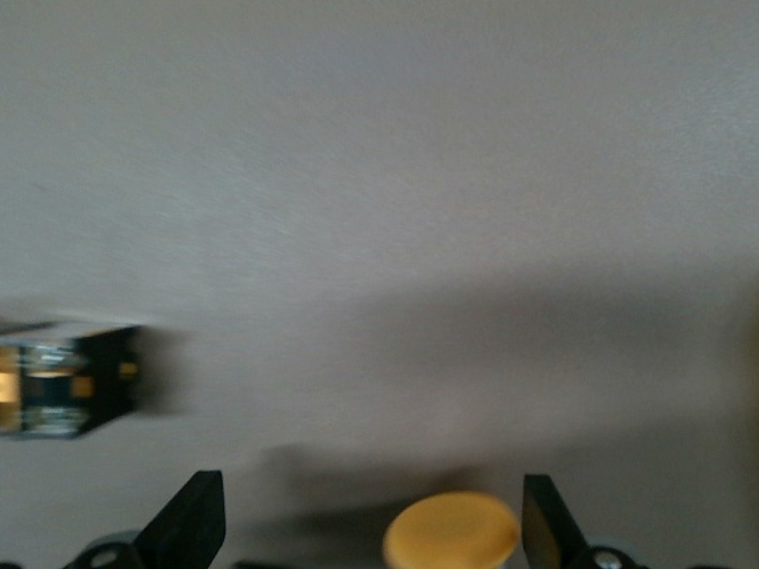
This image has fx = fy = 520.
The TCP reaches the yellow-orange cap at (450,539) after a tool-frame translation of two centimetres to the right, one centimetre down and one centimetre back.
